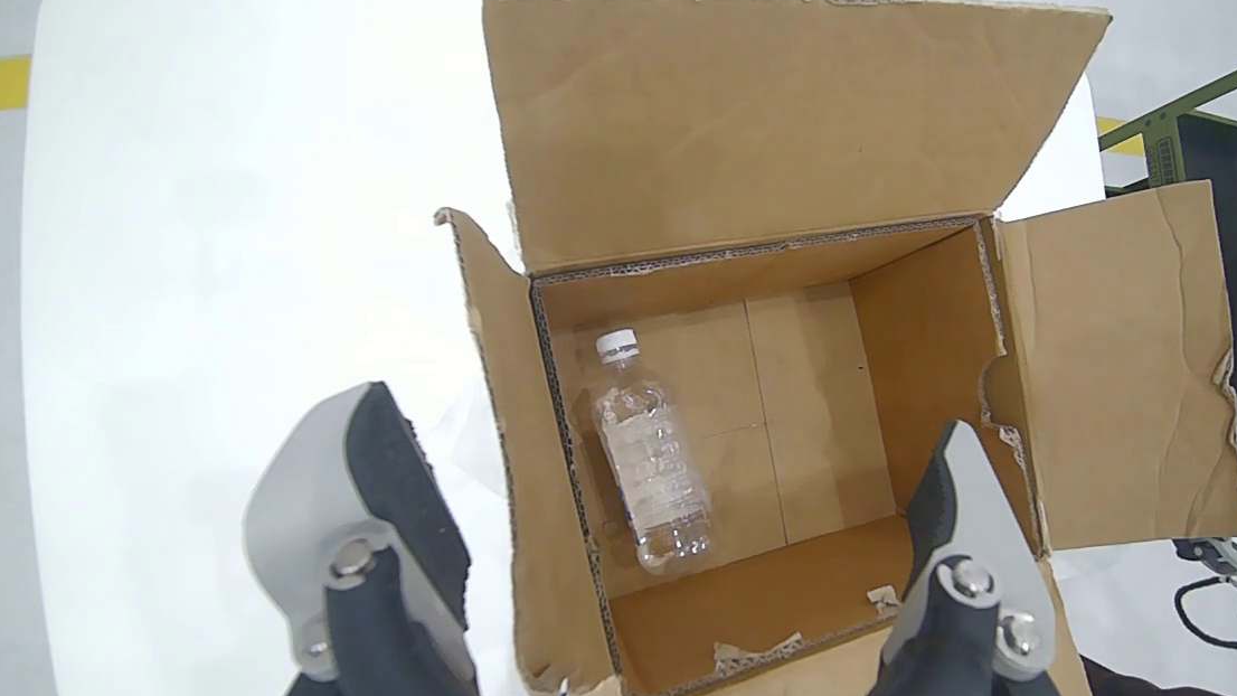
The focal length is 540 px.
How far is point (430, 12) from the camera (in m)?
0.411
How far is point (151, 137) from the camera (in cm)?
35.8
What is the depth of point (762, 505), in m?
0.461
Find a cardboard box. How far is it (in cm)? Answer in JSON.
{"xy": [777, 190], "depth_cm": 27.9}
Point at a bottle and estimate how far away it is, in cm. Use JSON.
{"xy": [648, 453], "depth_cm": 40.1}
